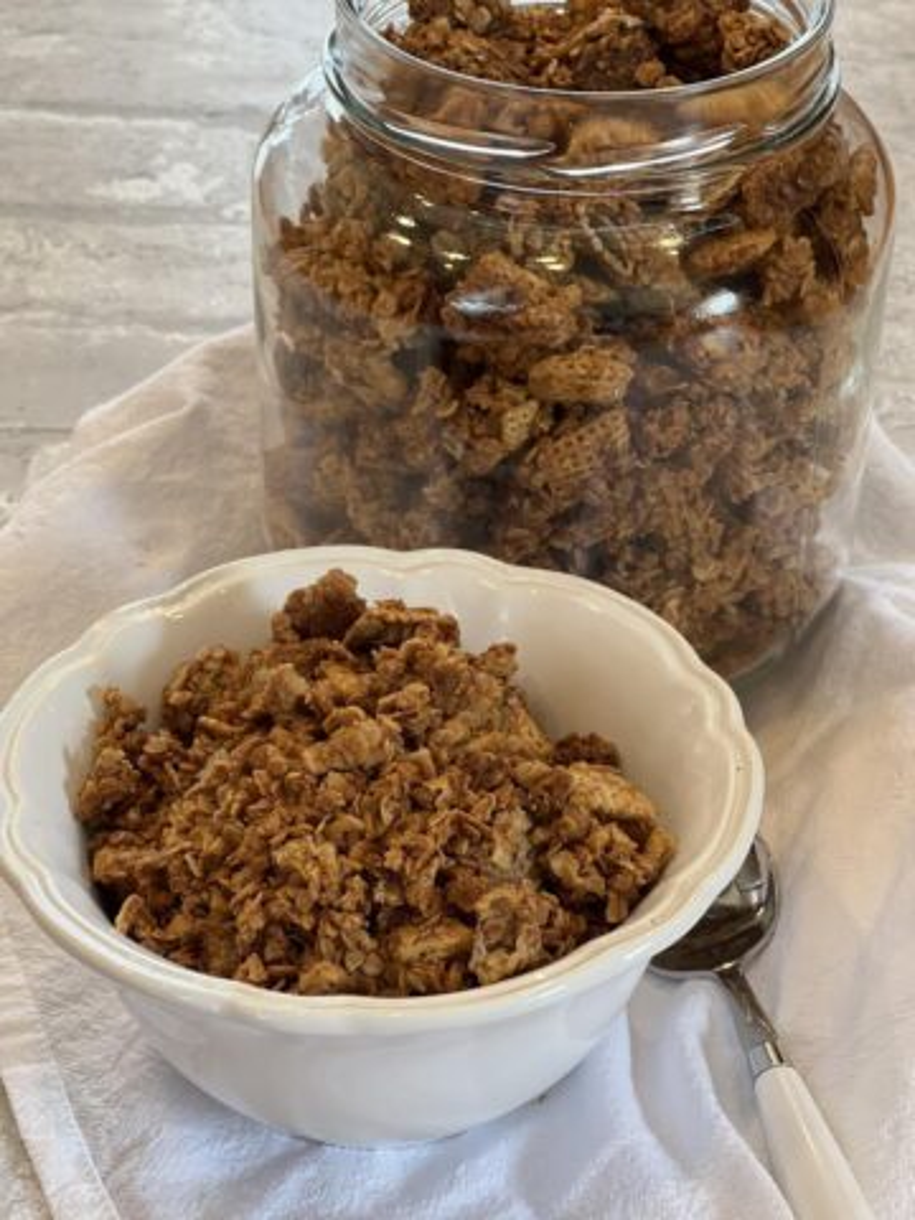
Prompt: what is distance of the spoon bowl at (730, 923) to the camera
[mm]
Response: Around 642 mm.

